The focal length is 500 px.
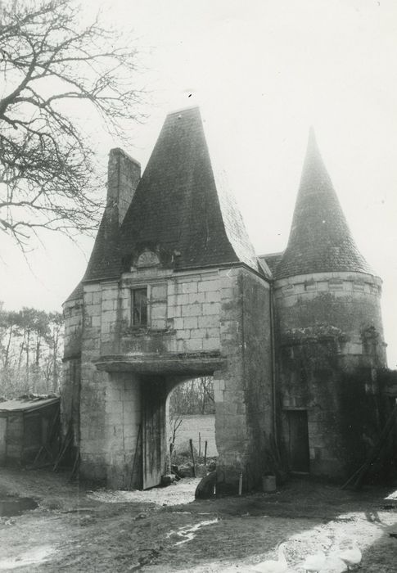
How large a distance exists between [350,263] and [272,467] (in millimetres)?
6125

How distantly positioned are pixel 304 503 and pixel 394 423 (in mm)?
3472

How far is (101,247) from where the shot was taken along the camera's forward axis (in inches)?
598

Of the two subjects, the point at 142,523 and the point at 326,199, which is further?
the point at 326,199

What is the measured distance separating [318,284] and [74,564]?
993cm

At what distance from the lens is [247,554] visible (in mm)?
7305

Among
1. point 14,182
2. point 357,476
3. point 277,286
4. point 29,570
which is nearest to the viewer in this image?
point 29,570

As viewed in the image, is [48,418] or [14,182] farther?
[48,418]

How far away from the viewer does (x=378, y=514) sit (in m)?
9.94

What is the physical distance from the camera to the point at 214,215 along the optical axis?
13961 mm

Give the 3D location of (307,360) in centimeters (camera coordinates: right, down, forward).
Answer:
(306, 208, 1415)

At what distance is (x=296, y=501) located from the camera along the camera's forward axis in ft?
37.5

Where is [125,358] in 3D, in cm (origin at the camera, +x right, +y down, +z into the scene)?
(-195, 194, 1347)

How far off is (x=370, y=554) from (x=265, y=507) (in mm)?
3662

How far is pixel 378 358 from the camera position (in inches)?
571

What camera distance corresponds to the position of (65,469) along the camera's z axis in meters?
15.6

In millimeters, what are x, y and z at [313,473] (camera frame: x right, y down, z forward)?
(3075, 4984, 13406)

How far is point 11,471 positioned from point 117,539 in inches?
334

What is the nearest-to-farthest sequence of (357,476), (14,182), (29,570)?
(29,570)
(14,182)
(357,476)

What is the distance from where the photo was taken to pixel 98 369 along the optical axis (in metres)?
13.7

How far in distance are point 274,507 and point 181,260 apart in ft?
21.0

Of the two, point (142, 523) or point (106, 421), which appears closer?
point (142, 523)

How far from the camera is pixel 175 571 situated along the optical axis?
662 cm
